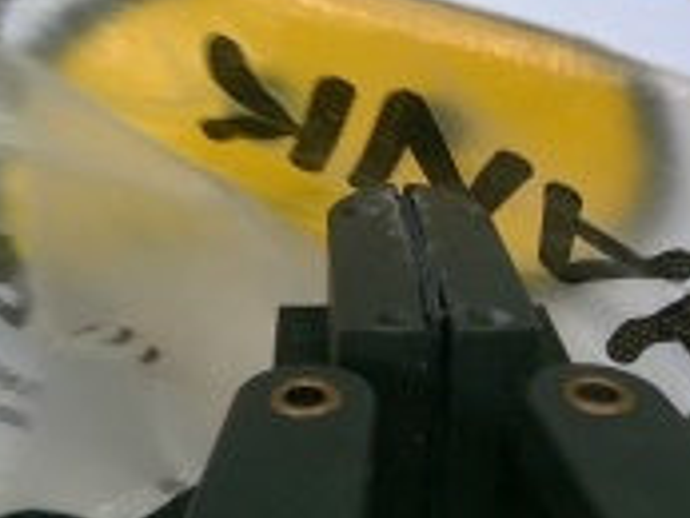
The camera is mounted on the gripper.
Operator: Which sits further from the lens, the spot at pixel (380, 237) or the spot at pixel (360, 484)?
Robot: the spot at pixel (380, 237)
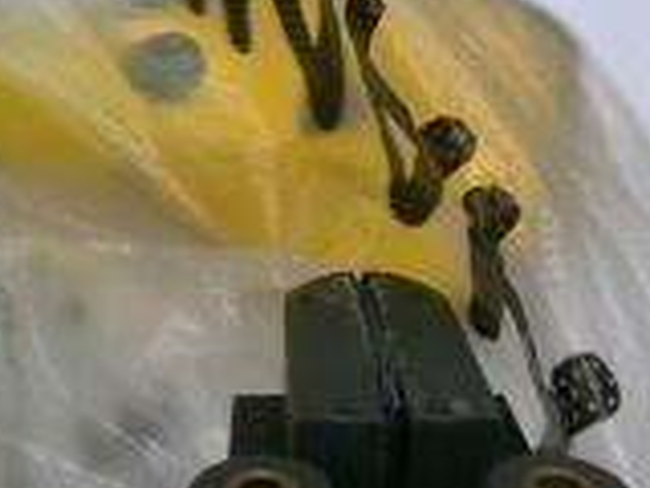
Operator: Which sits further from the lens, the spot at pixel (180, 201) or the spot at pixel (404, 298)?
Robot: the spot at pixel (180, 201)
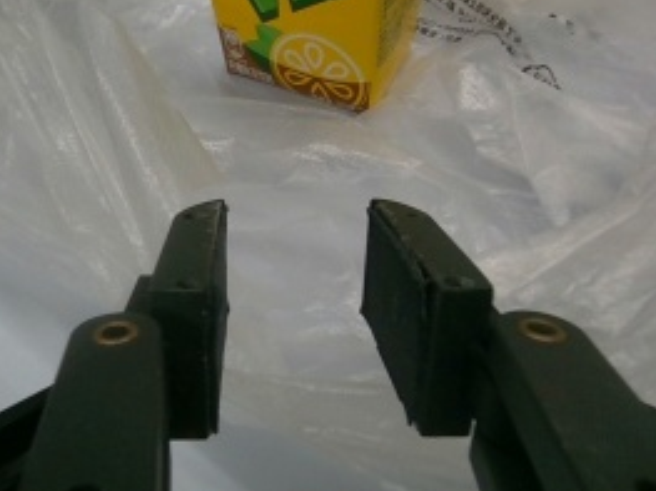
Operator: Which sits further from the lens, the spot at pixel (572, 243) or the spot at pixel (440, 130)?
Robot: the spot at pixel (440, 130)
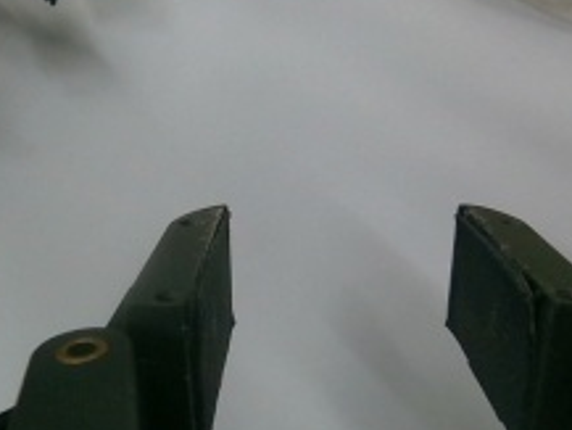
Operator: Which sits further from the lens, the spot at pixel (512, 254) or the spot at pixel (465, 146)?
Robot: the spot at pixel (465, 146)
